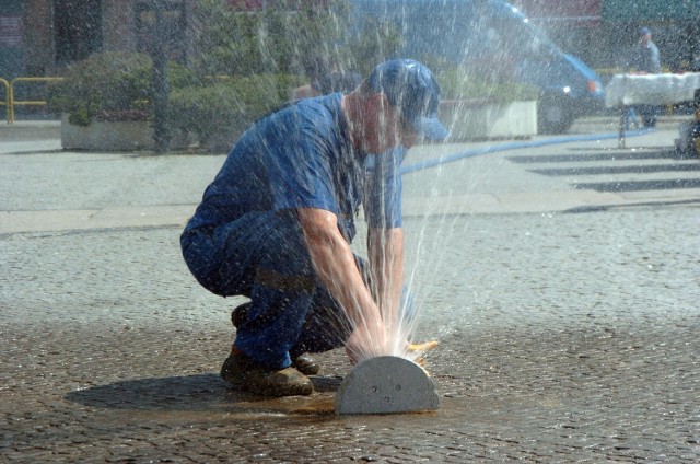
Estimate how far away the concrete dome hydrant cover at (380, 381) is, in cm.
384.6
